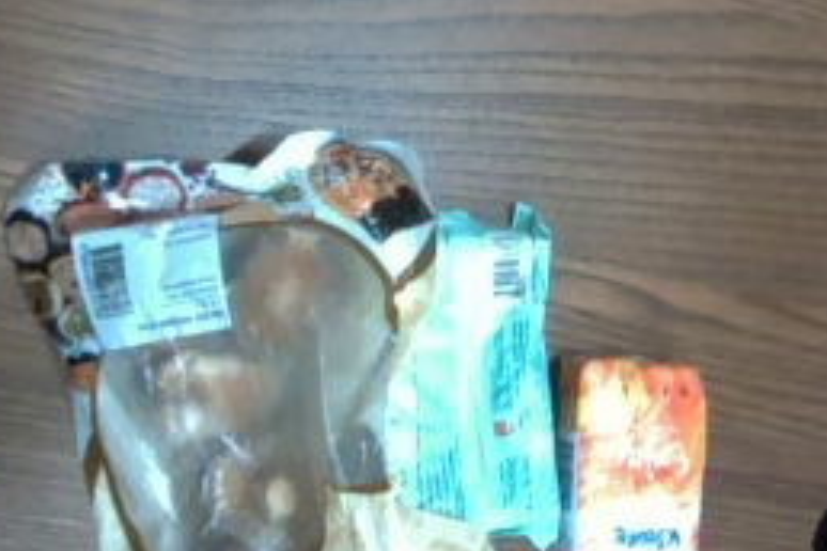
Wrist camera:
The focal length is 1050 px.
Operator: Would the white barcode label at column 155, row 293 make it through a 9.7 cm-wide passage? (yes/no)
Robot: yes
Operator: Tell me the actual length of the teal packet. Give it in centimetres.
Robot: 11 cm
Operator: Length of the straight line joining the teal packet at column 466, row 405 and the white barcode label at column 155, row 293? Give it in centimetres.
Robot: 12 cm
